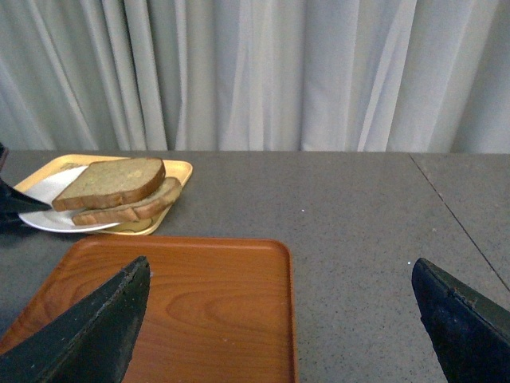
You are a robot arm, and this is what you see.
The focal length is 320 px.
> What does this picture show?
A gray table in front of a pale curtain holds a brown tray and, at the left, slices of bread on a white plate over a yellowish tray, with dark gripper fingers at the lower edges.
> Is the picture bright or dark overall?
Fairly bright and evenly lit
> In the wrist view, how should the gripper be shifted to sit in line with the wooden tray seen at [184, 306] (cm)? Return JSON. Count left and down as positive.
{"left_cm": 9.0, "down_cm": 22.3}
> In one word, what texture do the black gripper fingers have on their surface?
Ridged
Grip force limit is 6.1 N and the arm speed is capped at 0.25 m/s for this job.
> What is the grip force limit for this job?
6.1 N
